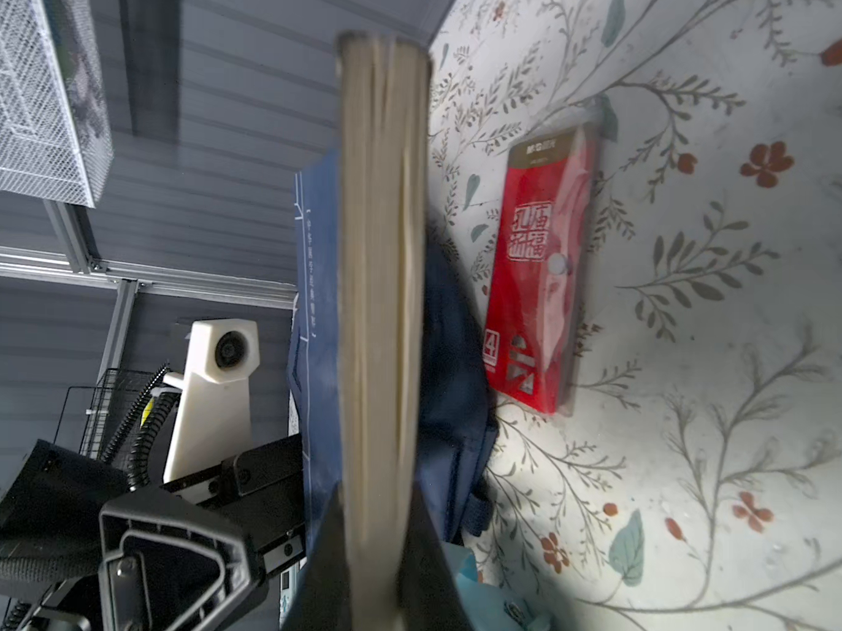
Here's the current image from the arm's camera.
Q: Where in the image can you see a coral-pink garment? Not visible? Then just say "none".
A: none
